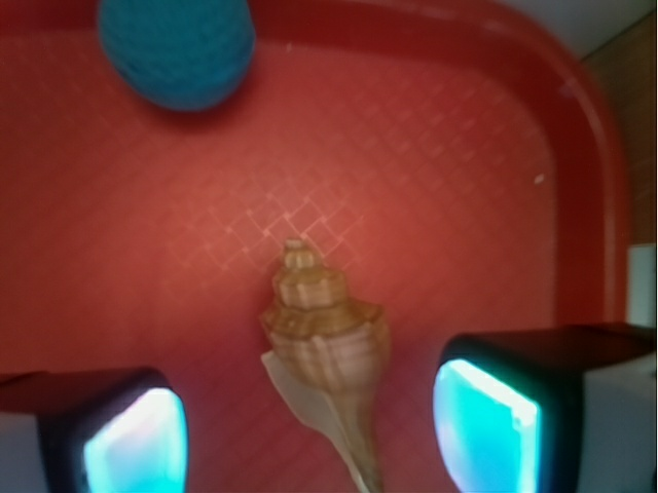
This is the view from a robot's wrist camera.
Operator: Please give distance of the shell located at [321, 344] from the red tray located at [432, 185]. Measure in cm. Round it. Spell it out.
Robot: Seven centimetres.
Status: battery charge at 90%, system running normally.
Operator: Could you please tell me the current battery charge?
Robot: The battery charge is at 90%.
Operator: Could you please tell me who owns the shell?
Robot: Sorry, I can't tell from the photo.
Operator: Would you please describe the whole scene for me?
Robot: A brown and cream spiral seashell lies on a red tray with a textured surface, and a round blue object sits near the top left. Two dark gripper fingers with glowing cyan pads reach in from the lower left and lower right.
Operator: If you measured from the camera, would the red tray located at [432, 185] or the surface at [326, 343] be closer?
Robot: The surface at [326, 343].
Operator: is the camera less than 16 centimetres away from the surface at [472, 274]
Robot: Yes.
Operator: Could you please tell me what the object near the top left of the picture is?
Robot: It is a round blue object that looks like a textured ball.
